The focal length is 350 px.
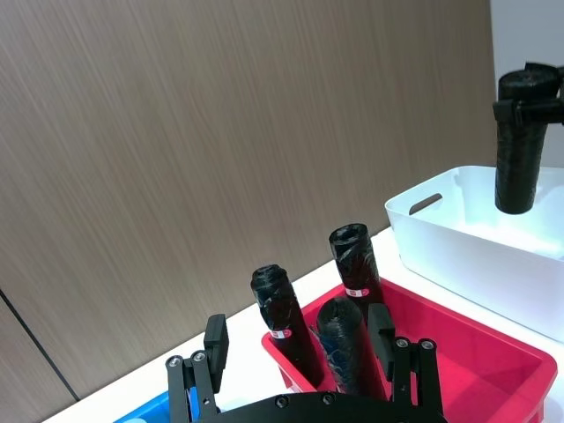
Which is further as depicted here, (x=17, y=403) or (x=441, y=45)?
(x=441, y=45)

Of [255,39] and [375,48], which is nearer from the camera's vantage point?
[255,39]

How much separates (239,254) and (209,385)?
0.44m

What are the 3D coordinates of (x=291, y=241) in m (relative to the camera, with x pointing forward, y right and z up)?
(0.630, 0.015, -0.063)

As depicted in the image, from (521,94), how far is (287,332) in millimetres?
336

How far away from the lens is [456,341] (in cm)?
37.1

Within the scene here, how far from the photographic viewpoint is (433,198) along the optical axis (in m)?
0.64

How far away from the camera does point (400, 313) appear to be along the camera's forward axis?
0.44m

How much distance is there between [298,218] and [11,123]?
431 millimetres

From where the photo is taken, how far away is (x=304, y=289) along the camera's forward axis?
2.023ft

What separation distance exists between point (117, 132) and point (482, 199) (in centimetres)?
59.5

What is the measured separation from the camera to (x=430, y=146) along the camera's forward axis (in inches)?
29.26

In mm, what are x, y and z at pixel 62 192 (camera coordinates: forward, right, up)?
(453, -291, 19)

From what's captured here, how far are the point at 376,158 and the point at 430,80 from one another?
20.4cm

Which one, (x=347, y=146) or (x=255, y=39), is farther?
(x=347, y=146)

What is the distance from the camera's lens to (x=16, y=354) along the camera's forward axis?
1.518 ft

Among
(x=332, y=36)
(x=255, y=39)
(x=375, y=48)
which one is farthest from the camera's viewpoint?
(x=375, y=48)

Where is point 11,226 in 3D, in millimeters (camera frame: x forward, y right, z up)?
(434, -344, -24)

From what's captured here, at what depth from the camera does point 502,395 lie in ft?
1.11

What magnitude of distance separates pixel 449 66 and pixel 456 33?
67 millimetres

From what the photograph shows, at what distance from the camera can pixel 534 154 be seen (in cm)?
35.7

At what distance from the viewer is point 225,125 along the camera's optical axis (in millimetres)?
536

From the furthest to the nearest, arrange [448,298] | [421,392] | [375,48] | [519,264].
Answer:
1. [375,48]
2. [448,298]
3. [519,264]
4. [421,392]
